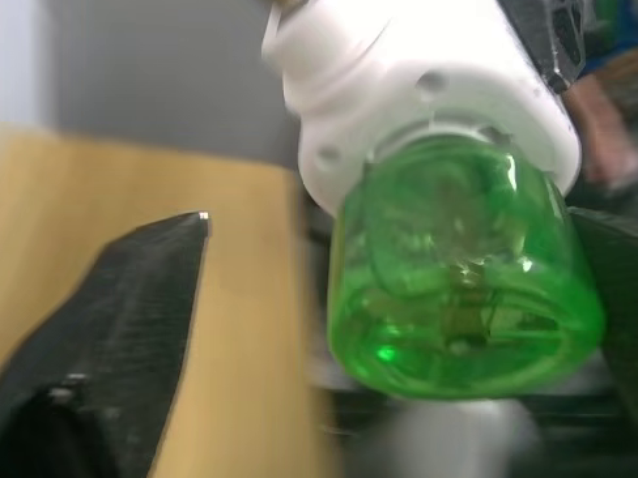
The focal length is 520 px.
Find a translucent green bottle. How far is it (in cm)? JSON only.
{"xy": [463, 301], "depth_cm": 8.0}
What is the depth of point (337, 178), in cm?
10.9
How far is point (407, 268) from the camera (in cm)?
8.3
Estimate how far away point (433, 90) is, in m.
0.095
